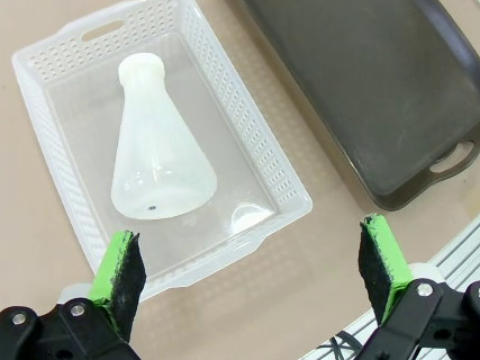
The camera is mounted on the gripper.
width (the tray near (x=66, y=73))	21.1 cm
